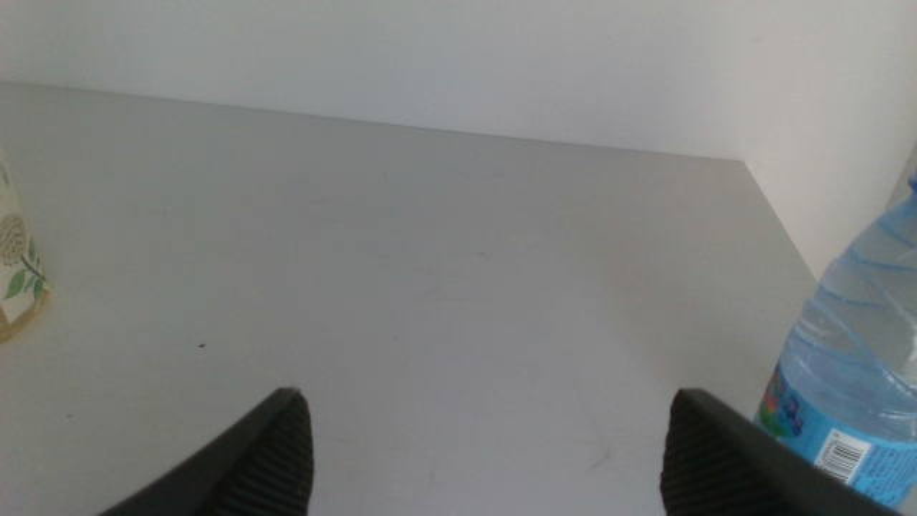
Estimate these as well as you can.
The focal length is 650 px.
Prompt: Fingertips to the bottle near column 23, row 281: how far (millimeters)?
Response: 334 millimeters

